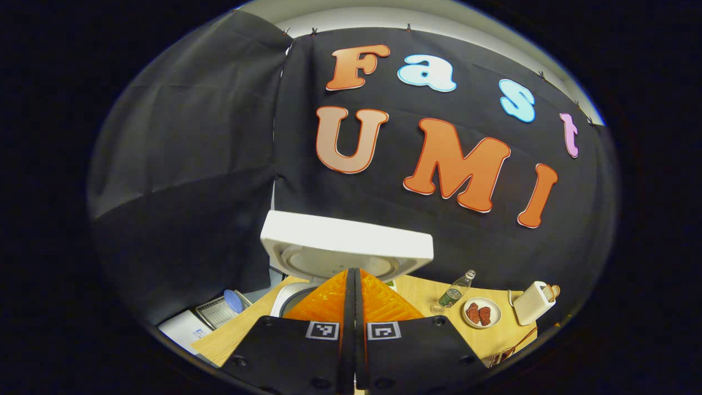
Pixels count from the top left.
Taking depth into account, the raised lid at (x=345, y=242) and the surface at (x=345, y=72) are 88.4 centimeters apart.
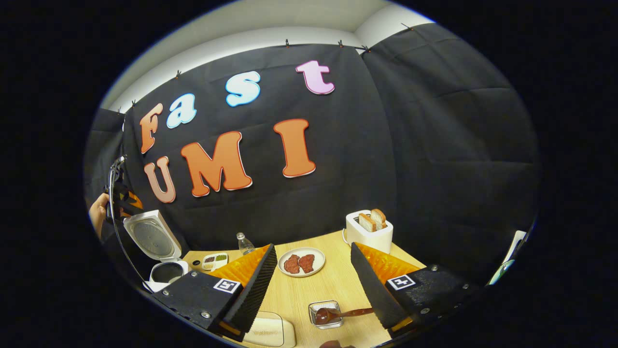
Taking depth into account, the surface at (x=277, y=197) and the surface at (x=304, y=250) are 30.5 centimeters apart.
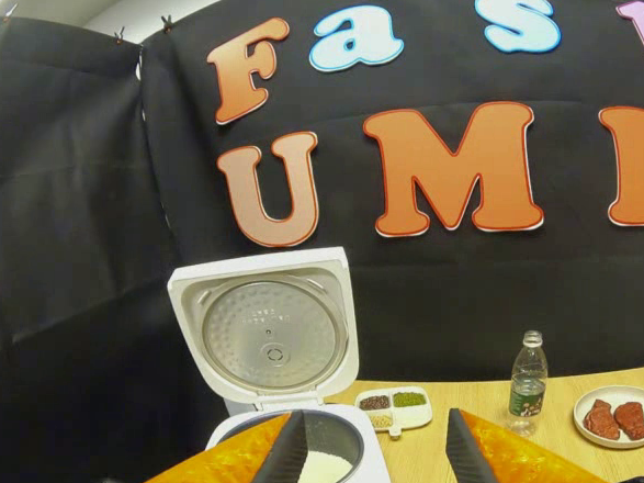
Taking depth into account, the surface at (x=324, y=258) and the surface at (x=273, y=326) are 13.3 centimeters apart.
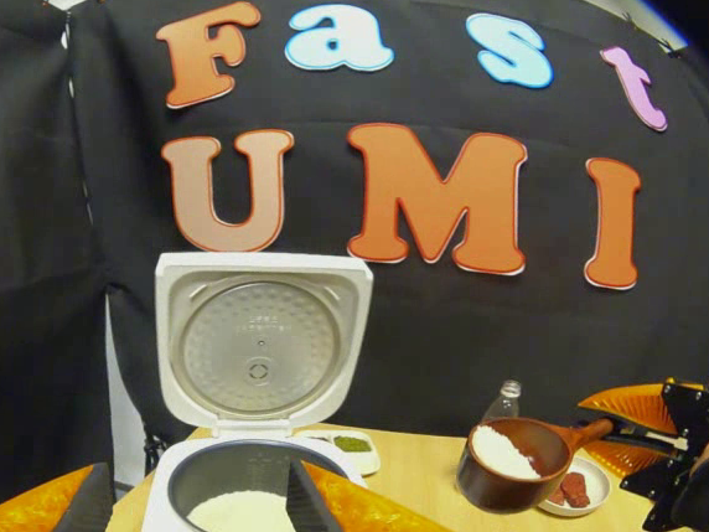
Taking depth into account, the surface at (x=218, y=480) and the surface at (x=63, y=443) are 65.5 centimeters apart.
